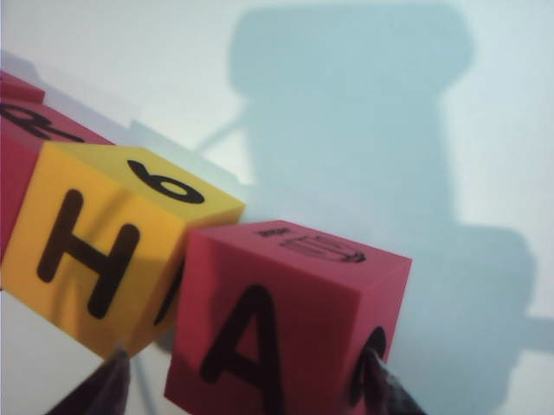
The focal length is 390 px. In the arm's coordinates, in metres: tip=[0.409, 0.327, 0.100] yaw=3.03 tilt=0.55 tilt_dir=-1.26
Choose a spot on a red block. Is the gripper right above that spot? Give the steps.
Red block: pixel (277, 328)
Where the gripper would land: (247, 356)
Gap right in the picture ≈ 0.007 m
Gap up in the picture ≈ 0.008 m
Picture right, in the arm's axes = (cos(yaw), sin(yaw)) = (cos(3.03), sin(3.03)) = (-0.994, 0.111)
Picture up, in the arm's axes = (-sin(yaw), cos(yaw)) = (-0.111, -0.994)
Move = gap right × picture right + gap up × picture up = 0.007 × (-0.994, 0.111) + 0.008 × (-0.111, -0.994) = (-0.008, -0.007) m
New position = tip + move = (0.409, 0.327) + (-0.008, -0.007) = (0.401, 0.320) m
Distance to move = √((-0.008)² + (-0.007)²) = 0.011 m
Lined up (within 0.02 m)? 0.011 < 0.02, so yes
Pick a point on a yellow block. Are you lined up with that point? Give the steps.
Yellow block: pixel (96, 260)
Where the gripper would land: (247, 356)
Gap right in the picture ≈ -0.049 m
Gap up in the picture ≈ 0.020 m
Picture right, in the arm's axes = (cos(yaw), sin(yaw)) = (cos(3.03), sin(3.03)) = (-0.994, 0.111)
Picture up, in the arm's axes = (-sin(yaw), cos(yaw)) = (-0.111, -0.994)
Move = gap right × picture right + gap up × picture up = -0.049 × (-0.994, 0.111) + 0.020 × (-0.111, -0.994) = (0.046, -0.025) m
New position = tip + move = (0.409, 0.327) + (0.046, -0.025) = (0.455, 0.302) m
Distance to move = √(0.046² + (-0.025)²) = 0.052 m
Lined up (within 0.02 m)? 0.052 ≥ 0.02, so no
